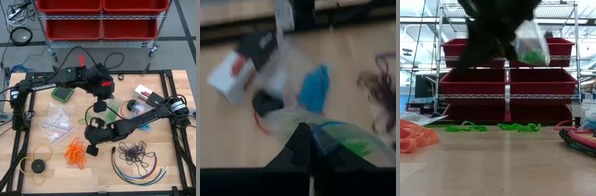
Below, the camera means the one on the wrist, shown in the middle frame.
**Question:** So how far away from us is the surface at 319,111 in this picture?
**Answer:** 38.6 centimetres

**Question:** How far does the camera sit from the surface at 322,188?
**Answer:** 7.5 centimetres

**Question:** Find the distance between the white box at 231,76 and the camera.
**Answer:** 36.9 centimetres

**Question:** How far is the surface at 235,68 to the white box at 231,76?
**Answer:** 2.0 centimetres

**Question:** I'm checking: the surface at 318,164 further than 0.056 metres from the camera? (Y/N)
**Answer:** Y

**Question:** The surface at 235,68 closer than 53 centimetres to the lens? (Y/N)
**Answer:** Y

